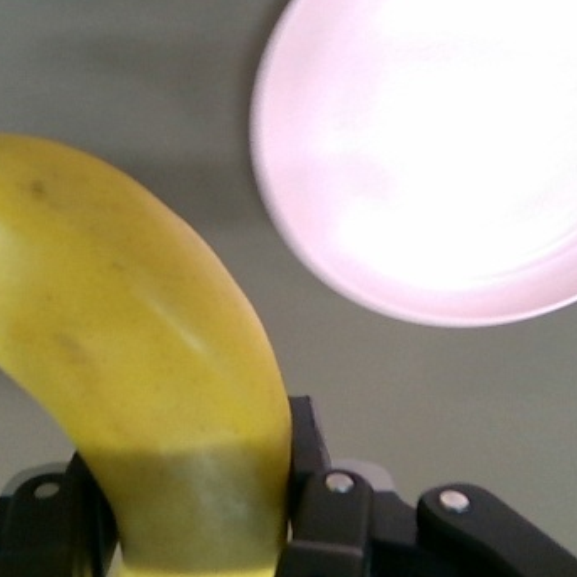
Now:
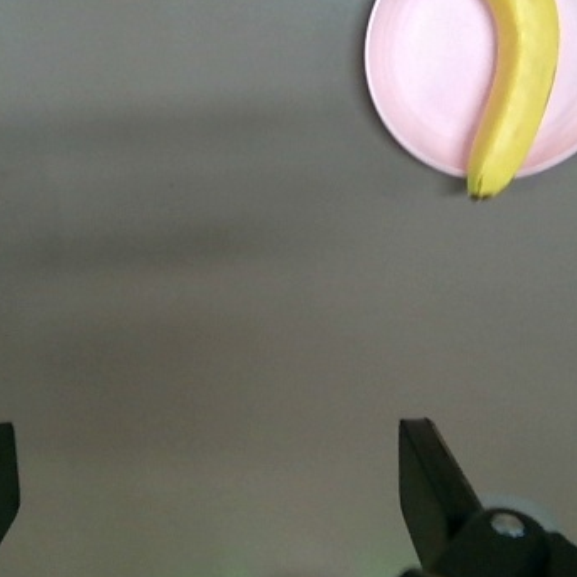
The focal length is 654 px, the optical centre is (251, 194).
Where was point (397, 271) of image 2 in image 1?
hidden
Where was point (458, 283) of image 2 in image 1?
[399, 438]
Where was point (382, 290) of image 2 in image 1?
hidden
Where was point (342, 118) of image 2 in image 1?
[227, 211]
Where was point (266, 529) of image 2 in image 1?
out of view
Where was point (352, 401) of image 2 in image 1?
hidden
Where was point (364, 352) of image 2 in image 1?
hidden
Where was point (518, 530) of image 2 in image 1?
on the gripper
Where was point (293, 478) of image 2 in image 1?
out of view
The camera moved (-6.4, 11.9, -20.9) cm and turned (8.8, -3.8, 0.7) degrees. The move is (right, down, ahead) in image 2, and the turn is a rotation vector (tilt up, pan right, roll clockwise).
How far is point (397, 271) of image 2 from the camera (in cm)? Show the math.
Same point in image 1: hidden, so can't triangulate
Depth by eye ≈ 55.5 cm
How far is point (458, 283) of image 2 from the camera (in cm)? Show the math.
Same point in image 1: (399, 438)
Lens distortion: small
With the camera's turn undone = (399, 438) rotated by (-8.8, 3.8, -0.7) degrees = (462, 564)
Shift in y = 564 − 283 = 281 px
Pixels from centre = 564 − 194 = 370 px
Depth = (focal length × move down − pixels from centre × move ahead) / shift = (654 × 11.9 − 370 × (-20.9)) / 281 = (7782.6 − (-7733)) / 281 = 15515.6 / 281 = 55.2 cm
